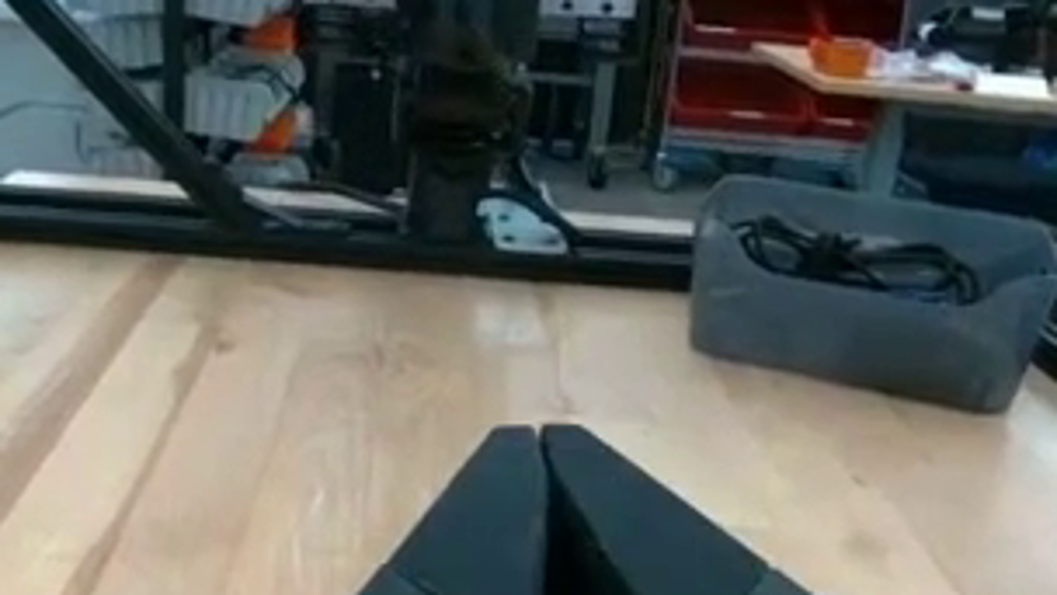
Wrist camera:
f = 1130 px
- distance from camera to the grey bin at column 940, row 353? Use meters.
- 0.584 m.
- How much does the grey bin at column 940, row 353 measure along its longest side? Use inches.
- 6.9 in.
